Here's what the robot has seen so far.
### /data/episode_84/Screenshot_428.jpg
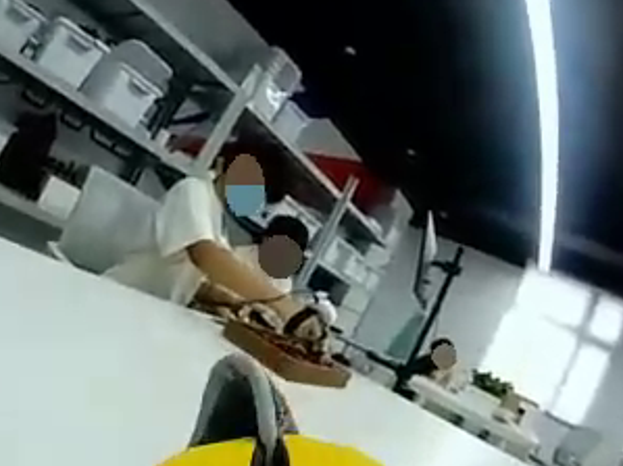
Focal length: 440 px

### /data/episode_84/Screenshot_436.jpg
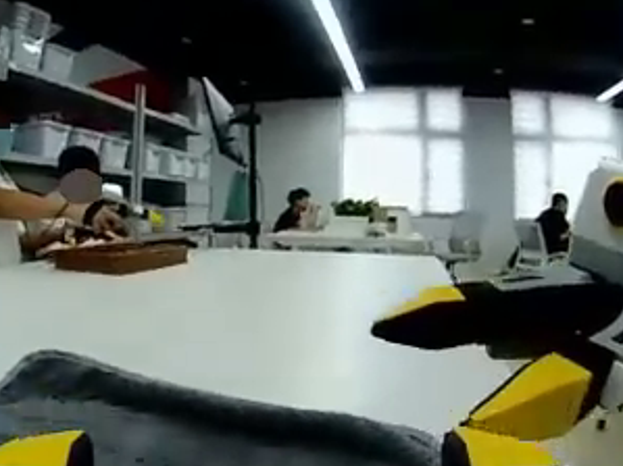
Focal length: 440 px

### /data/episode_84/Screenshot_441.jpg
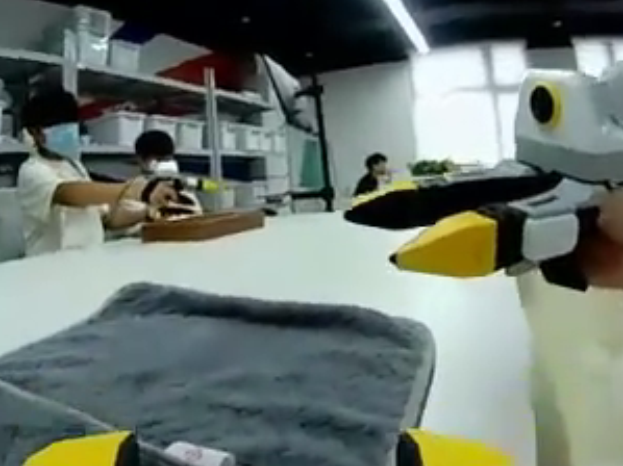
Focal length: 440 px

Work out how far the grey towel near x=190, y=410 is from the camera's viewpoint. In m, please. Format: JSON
{"result_m": 0.23}

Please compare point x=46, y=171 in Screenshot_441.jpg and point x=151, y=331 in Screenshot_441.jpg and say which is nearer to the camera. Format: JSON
{"result": "point x=151, y=331 in Screenshot_441.jpg"}

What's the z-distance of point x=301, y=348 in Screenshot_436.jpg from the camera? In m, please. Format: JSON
{"result_m": 0.49}

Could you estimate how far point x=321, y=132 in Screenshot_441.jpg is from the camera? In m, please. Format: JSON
{"result_m": 2.16}

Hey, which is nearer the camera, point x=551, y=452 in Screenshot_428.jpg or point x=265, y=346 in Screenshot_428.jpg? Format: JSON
{"result": "point x=265, y=346 in Screenshot_428.jpg"}

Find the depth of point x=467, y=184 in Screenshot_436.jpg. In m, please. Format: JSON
{"result_m": 5.47}

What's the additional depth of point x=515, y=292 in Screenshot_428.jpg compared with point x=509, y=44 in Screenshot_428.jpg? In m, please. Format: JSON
{"result_m": 2.89}

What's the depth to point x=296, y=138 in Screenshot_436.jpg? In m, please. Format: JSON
{"result_m": 5.86}

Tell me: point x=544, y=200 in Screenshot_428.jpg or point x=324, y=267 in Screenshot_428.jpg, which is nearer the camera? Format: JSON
{"result": "point x=544, y=200 in Screenshot_428.jpg"}

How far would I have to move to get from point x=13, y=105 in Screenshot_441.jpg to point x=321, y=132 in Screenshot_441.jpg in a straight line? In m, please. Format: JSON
{"result_m": 2.17}

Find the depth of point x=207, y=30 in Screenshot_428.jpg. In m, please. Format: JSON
{"result_m": 2.89}

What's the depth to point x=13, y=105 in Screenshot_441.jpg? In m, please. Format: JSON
{"result_m": 2.48}

